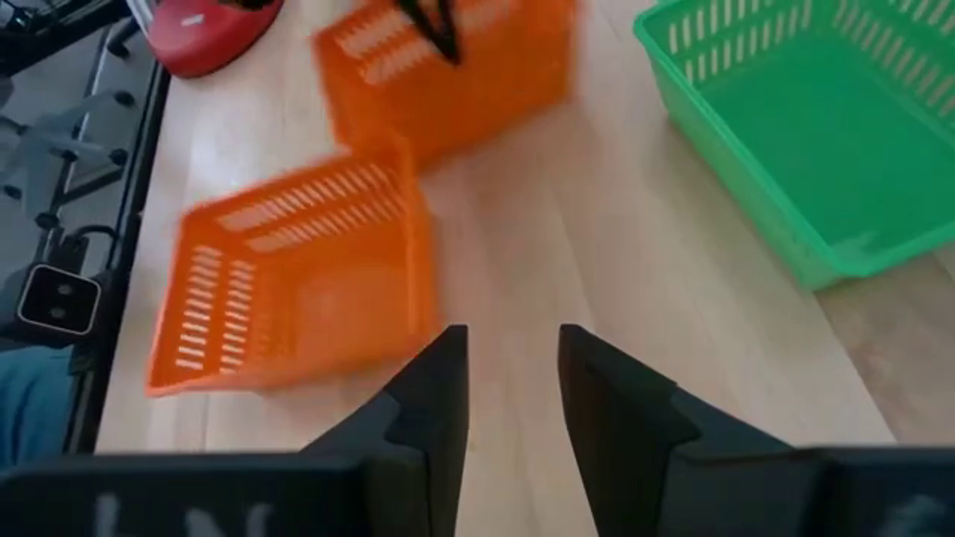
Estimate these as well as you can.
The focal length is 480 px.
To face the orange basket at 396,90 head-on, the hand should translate 55mm to the left and 56mm up.
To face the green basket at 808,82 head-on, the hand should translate 154mm to the right and 60mm up.
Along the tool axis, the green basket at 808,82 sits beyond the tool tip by 160mm.
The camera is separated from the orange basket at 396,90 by 263mm.
